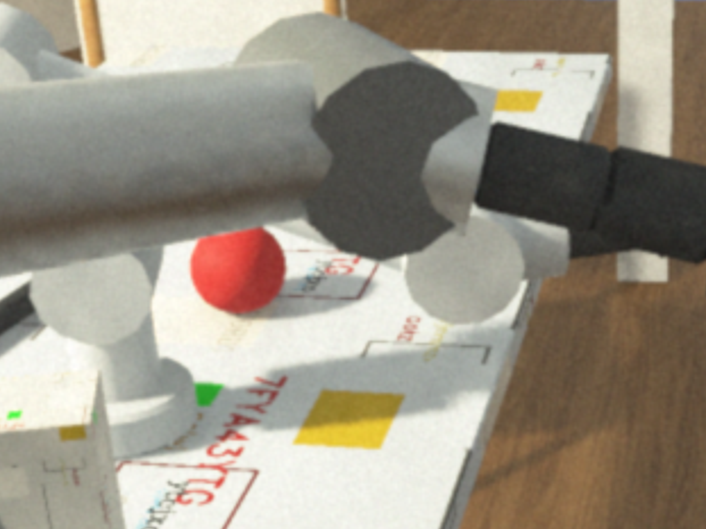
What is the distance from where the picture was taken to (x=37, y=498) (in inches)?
33.40

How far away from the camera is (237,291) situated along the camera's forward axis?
127.9 cm

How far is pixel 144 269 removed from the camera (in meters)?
1.056

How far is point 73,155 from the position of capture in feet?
2.074

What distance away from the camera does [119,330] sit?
1074mm

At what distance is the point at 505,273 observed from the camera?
3.351ft

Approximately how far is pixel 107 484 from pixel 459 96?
305 millimetres

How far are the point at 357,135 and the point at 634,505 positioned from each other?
1826mm

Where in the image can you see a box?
[41, 493]

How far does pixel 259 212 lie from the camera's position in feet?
2.363

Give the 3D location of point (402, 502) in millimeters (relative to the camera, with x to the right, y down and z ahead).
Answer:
(33, 160, 1026)

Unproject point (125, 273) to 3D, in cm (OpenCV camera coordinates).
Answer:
(-15.2, 0.6, 105.7)

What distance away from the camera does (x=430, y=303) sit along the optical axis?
3.380 ft
